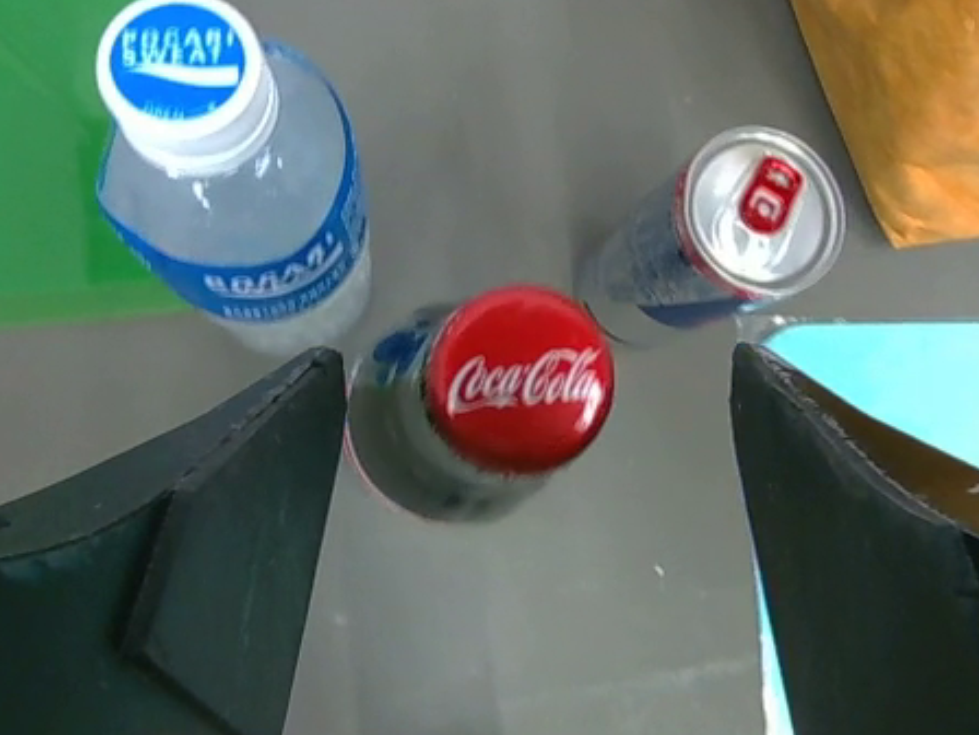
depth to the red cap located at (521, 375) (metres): 0.117
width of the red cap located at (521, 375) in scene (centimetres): 2.6
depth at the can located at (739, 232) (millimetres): 252
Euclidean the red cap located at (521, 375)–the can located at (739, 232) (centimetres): 15.0
